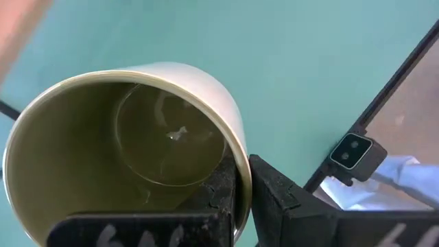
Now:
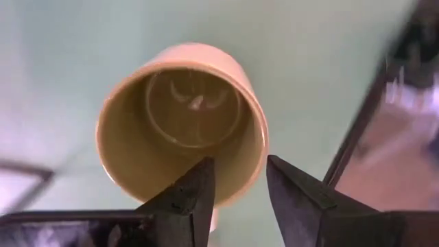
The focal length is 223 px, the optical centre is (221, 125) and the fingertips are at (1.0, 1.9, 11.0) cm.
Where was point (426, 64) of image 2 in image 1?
[349, 169]
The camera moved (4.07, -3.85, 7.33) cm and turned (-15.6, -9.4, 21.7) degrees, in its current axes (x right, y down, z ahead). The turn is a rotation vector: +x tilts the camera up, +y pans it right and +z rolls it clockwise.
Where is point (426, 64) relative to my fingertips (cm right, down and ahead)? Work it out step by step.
Same point in image 1: (349, 169)
Lens distortion: small
Corrected for the turn = (349, 169) rotated by (15.6, 9.4, -21.7) degrees = (401, 46)
Parallax in x = 401 - 426 = -25 px
Pixels from centre = 401 - 221 = 180 px
Depth = (focal length * move right - pixels from centre * move ahead) / parallax = (223 * 4.07 - 180 * 7.33) / (-25) = (907.61 - 1319.4) / (-25) = -411.79 / (-25) = 16.5 cm
Right of the camera ~ 15.4 cm
Down from the camera ~ -4.6 cm
Offset = (right, down, depth) - fingertips = (15.4, -4.6, 16.5) - (1.0, 1.9, 11.0) = (14.4, -6.5, 5.5) cm
Between the fingers? no
